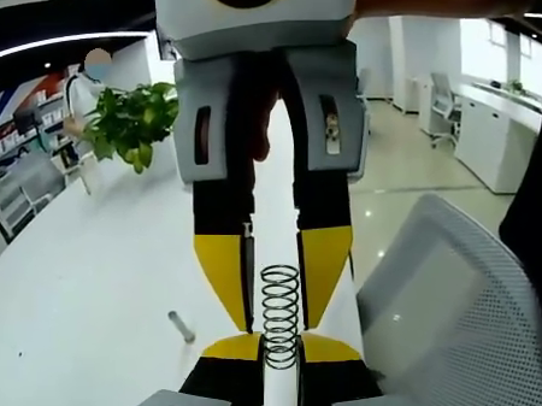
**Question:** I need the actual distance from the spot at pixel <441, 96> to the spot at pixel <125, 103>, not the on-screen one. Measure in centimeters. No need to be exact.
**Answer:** 306 cm

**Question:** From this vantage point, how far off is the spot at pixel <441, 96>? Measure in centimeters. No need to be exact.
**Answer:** 229 cm

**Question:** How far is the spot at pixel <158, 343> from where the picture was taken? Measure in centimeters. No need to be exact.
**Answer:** 28 cm

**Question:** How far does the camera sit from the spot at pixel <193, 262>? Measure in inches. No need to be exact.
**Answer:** 16 in

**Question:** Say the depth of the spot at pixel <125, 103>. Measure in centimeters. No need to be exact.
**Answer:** 59 cm

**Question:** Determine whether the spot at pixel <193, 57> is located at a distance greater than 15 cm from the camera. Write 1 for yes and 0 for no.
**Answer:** 0

